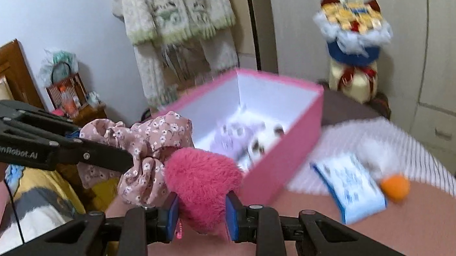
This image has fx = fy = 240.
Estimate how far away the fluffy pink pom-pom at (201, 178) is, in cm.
14.9
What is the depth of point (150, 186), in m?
0.180
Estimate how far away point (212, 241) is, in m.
0.314
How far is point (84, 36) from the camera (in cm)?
130.8
